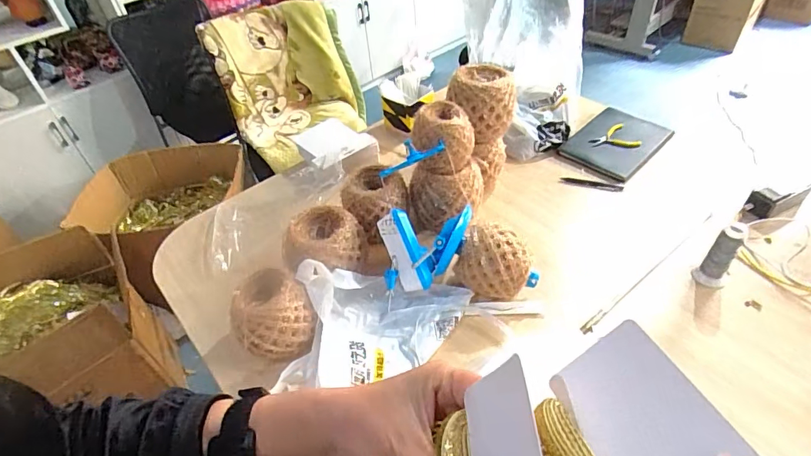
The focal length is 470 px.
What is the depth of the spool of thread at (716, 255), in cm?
83.6
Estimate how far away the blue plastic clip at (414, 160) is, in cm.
89.4
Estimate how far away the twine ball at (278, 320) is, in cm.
80.8
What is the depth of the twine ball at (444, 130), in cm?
93.7
